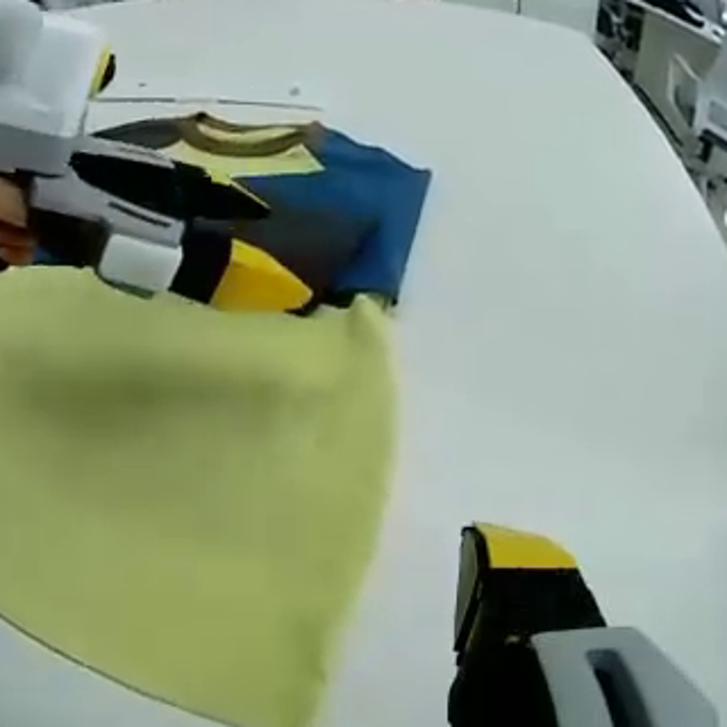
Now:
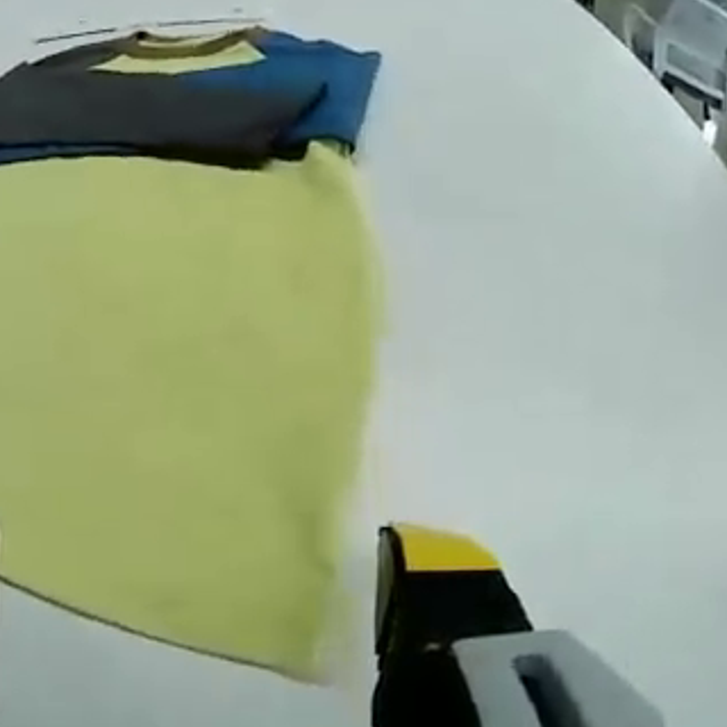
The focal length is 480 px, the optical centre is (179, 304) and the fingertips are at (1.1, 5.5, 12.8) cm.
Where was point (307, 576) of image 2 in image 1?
[305, 676]
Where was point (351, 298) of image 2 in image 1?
[370, 459]
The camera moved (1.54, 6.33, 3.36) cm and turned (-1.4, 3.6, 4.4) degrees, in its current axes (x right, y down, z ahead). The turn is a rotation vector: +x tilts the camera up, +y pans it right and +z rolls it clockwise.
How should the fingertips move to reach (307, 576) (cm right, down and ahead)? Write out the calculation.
Match in image 1: (305, 676)
Lens distortion: too large to triangulate
Depth ≈ 11.6 cm
Right of the camera ≈ 3.6 cm
Down from the camera ≈ 7.6 cm
From the fingertips = (right, down, depth) - fingertips = (3.6, 7.6, 11.6) - (1.1, 5.5, 12.8) = (2.5, 2.1, -1.2) cm
Between the fingers? no
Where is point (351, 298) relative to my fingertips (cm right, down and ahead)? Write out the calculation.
Match in image 1: (370, 459)
Lens distortion: too large to triangulate
Depth ≈ 17.5 cm
Right of the camera ≈ 6.5 cm
Down from the camera ≈ -0.2 cm
From the fingertips = (right, down, depth) - fingertips = (6.5, -0.2, 17.5) - (1.1, 5.5, 12.8) = (5.4, -5.7, 4.7) cm
Between the fingers? no
